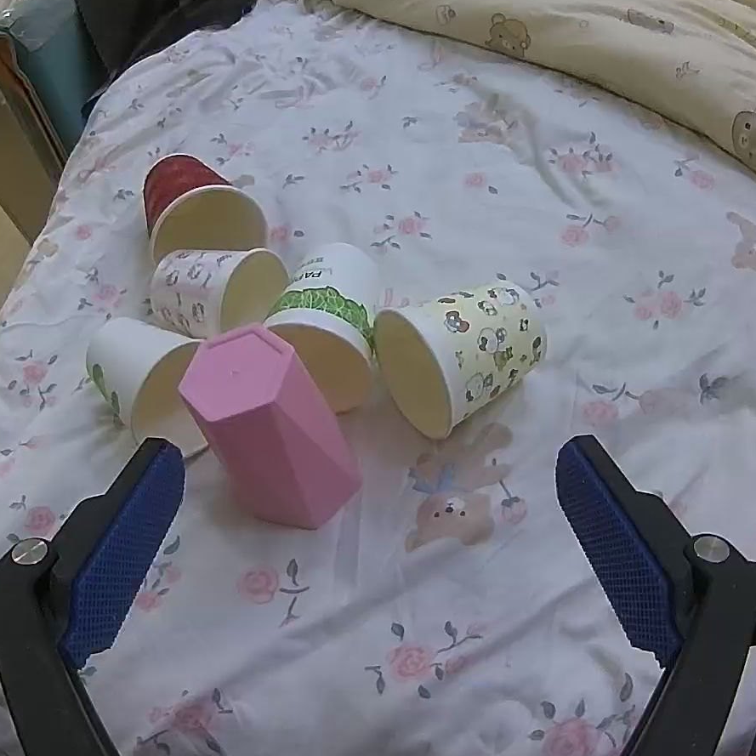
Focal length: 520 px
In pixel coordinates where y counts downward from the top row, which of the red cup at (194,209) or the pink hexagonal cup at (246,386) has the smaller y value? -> The red cup
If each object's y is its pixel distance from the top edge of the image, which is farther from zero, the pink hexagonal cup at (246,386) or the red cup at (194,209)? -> The pink hexagonal cup
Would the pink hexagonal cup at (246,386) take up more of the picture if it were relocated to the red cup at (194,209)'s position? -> No
